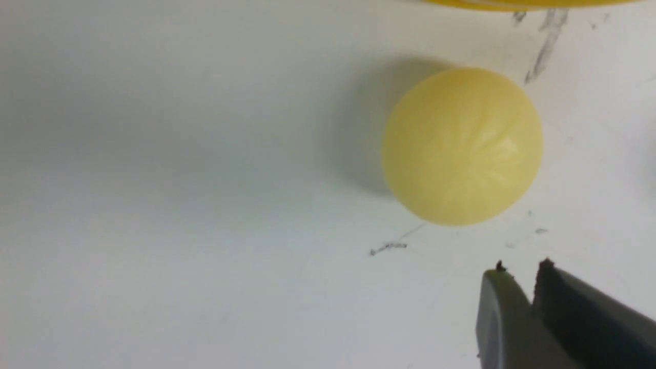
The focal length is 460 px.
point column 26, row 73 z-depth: 7.8 in
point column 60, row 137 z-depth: 8.1 in
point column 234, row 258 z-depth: 8.5 in
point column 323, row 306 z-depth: 8.6 in
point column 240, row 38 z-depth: 7.3 in
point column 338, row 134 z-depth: 7.5 in
